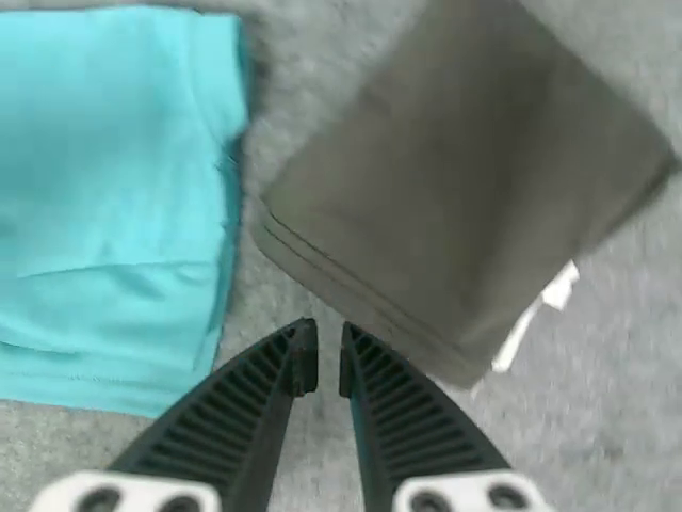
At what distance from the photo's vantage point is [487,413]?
29.7cm

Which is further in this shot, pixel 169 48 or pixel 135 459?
pixel 169 48

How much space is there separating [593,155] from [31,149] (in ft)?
0.872

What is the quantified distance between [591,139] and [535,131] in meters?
0.026

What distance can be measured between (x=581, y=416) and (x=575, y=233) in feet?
0.458

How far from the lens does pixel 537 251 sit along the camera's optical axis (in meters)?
0.235

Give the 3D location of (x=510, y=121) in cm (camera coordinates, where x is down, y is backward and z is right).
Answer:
(-6.5, -23.1, 7.7)

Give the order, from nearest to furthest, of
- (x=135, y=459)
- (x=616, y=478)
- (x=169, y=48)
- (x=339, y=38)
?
(x=135, y=459) → (x=169, y=48) → (x=339, y=38) → (x=616, y=478)

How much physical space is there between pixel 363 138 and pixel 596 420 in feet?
0.768

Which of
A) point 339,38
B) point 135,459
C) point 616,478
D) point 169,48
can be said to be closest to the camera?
point 135,459

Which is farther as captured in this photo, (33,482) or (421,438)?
(33,482)

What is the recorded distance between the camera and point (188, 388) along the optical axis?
0.267 m

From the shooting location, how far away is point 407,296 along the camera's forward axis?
235 millimetres

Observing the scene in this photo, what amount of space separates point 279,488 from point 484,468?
23.7 centimetres

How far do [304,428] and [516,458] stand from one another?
0.446ft

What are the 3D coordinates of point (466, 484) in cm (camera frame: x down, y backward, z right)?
(3.5, -7.4, 1.8)

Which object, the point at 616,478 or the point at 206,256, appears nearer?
the point at 206,256

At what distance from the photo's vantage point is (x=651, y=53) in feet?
0.899

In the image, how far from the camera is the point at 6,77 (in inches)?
8.82

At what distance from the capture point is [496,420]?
29.8cm

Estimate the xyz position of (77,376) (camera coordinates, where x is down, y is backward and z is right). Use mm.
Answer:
(65, -261, -149)

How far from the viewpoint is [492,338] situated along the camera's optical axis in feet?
0.802

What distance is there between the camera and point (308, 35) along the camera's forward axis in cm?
25.0
